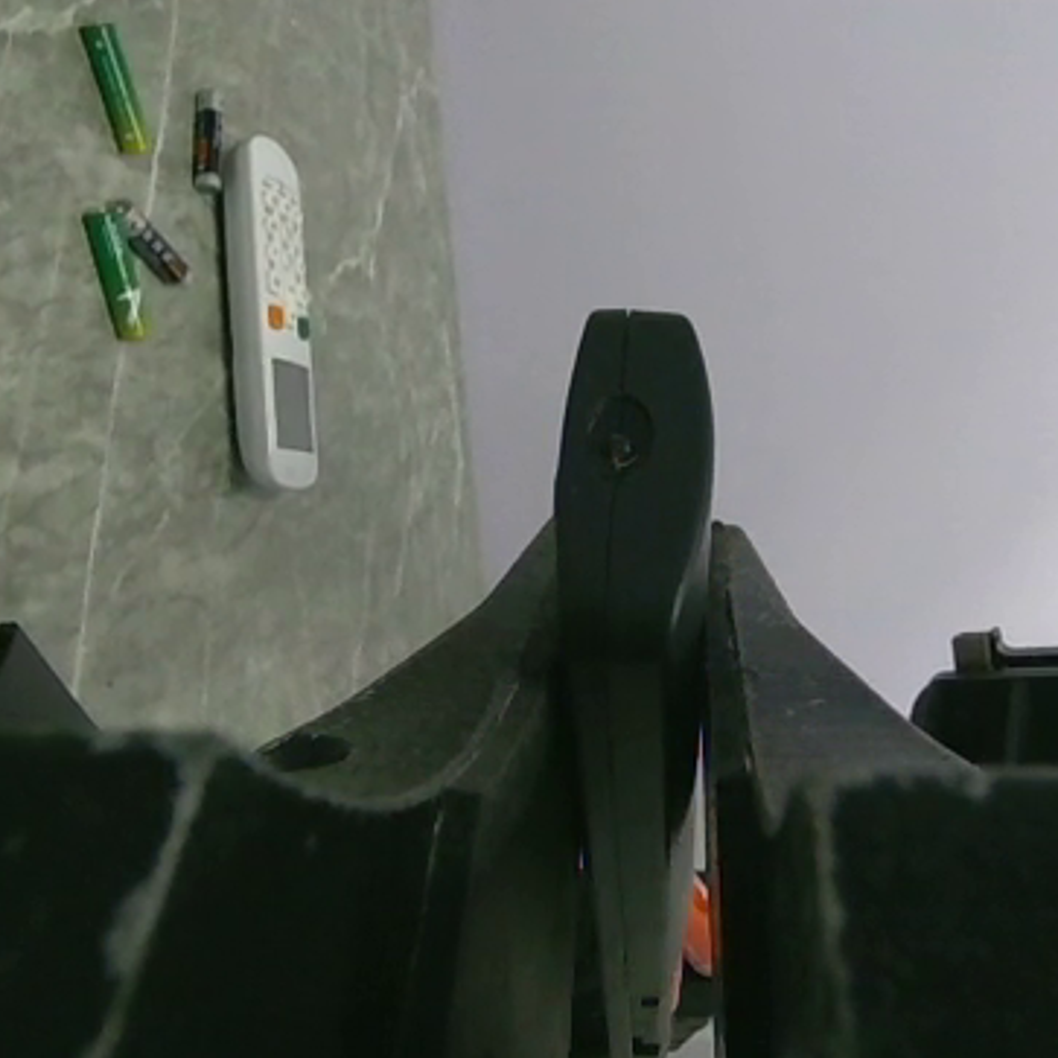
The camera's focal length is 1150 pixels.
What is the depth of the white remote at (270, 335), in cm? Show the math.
Real size ≈ 14.1 cm
Endpoints: (258, 137), (280, 486)
Apparent size = √((280 − 258)² + (486 − 137)²) = 350 px
Distance from the camera = focal length × real size ÷ apparent size = 1150 × 14.1 ÷ 350 = 46.3 cm
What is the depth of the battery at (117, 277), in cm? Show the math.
Real size ≈ 4.3 cm
Endpoints: (99, 211), (135, 340)
Apparent size = √((135 − 99)² + (340 − 211)²) = 134 px
Distance from the camera = focal length × real size ÷ apparent size = 1150 × 4.3 ÷ 134 = 36.9 cm
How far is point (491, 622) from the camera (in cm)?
10.5
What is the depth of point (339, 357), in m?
0.58
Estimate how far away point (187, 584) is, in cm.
40.6
